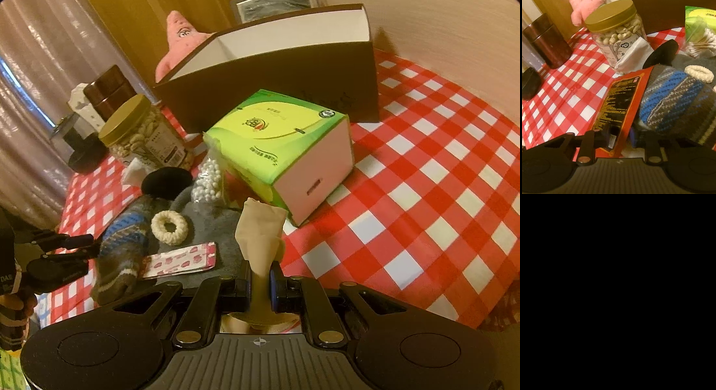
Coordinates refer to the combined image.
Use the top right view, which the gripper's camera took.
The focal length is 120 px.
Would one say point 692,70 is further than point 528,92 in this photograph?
No

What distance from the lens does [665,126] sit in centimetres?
12.9

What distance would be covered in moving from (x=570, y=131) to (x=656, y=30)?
34.0 cm

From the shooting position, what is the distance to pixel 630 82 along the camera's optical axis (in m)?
0.182

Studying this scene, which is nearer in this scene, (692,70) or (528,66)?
(692,70)

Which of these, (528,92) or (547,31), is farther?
(528,92)

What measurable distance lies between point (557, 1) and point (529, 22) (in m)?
0.396

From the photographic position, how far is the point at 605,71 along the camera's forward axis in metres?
0.284

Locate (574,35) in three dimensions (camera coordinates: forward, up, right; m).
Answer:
(0.491, 0.292, -0.212)

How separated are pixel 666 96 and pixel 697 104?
4.0 cm

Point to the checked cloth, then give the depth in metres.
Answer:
[571,93], 0.285 metres

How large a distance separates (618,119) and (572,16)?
429 mm

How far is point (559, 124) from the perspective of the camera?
0.809 ft

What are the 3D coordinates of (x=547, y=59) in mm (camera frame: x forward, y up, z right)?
(351, 130, -249)

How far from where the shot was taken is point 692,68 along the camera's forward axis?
0.165m

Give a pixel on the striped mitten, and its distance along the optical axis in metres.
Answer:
(679, 103), 0.128 metres

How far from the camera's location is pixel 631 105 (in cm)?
15.5

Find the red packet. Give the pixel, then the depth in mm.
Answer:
(621,103), 166 mm

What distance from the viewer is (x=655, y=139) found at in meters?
0.083

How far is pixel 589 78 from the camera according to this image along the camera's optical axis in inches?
11.42
